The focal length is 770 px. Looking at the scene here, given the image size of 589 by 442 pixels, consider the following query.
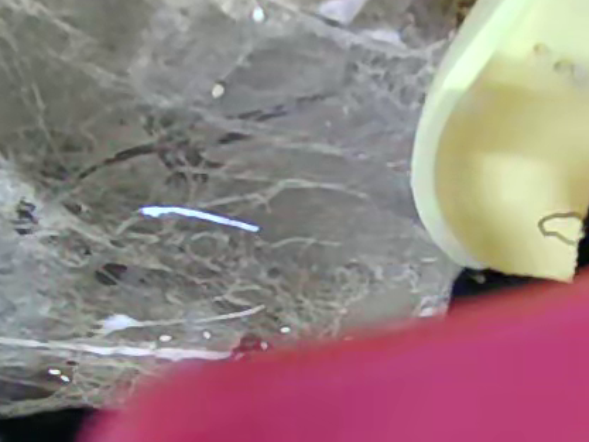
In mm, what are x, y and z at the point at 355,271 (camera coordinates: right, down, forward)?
(16, 13, 195)

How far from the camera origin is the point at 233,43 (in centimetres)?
14.6

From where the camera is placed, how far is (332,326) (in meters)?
0.21

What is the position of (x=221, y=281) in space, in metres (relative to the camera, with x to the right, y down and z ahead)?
(-0.017, 0.016, 0.201)

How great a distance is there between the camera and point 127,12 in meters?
0.14

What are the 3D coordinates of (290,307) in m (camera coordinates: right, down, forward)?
(0.000, 0.023, 0.209)

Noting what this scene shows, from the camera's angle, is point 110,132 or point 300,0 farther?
point 110,132

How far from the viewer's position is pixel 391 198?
0.571ft

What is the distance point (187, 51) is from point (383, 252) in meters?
0.07

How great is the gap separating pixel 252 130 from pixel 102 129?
0.093 ft

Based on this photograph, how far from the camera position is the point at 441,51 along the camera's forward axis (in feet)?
0.47

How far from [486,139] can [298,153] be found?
0.155ft

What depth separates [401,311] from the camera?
0.680 feet

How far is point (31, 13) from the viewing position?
0.14 meters

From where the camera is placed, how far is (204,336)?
0.22 meters

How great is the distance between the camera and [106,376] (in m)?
0.24

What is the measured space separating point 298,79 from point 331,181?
2.7 centimetres
